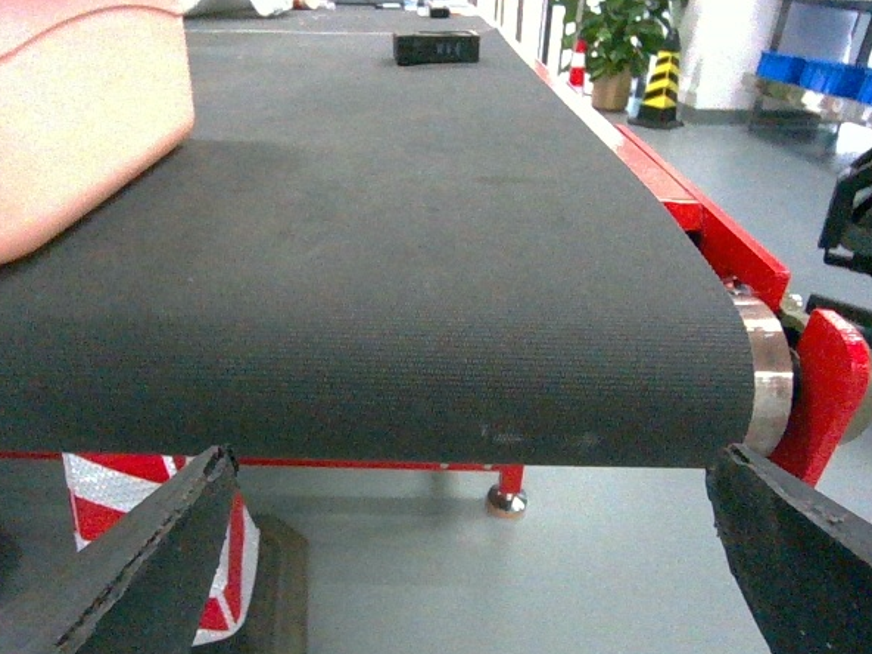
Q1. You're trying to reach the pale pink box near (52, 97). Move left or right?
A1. left

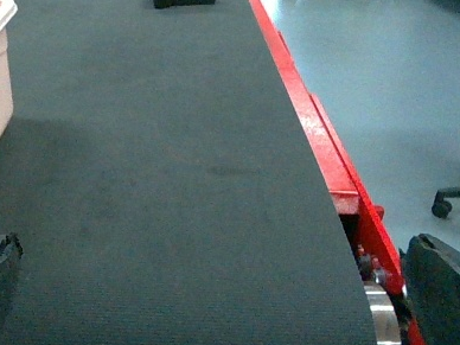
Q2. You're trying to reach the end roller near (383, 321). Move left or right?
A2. right

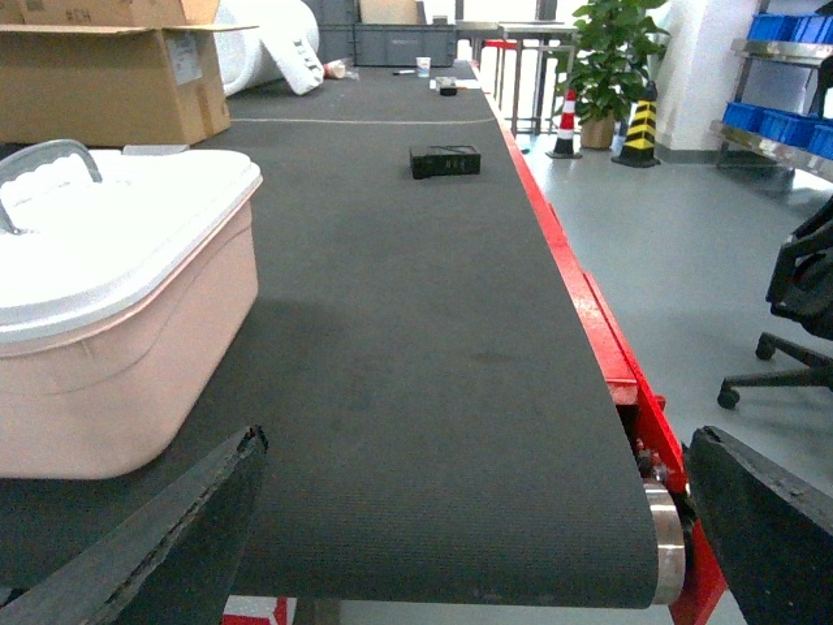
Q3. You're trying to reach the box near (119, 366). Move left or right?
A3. left

